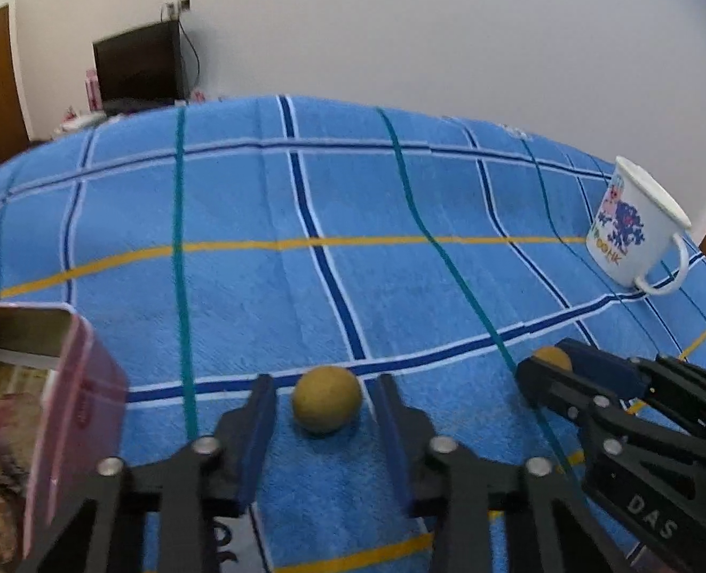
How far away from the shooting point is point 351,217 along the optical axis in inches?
8.05

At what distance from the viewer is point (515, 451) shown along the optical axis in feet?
0.40

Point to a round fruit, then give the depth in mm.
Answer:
[327, 403], 106 mm

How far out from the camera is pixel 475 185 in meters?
0.24

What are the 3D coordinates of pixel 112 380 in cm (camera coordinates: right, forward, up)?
(-9.7, 10.2, -3.8)

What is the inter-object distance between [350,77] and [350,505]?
1.31m

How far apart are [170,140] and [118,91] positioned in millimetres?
1881

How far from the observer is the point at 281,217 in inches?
7.51

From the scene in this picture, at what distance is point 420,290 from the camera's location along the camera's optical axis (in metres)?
0.18

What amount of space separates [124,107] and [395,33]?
148.8cm

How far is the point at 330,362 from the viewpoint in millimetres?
142

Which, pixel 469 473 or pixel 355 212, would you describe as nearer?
pixel 469 473

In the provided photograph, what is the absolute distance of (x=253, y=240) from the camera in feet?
0.58

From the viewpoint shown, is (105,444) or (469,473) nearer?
(469,473)

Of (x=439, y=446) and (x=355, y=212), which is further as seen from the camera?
(x=355, y=212)

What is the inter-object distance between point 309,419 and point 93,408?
0.08 meters

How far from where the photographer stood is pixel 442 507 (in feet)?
0.20

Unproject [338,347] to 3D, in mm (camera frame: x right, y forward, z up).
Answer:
(-7, 148, -28)
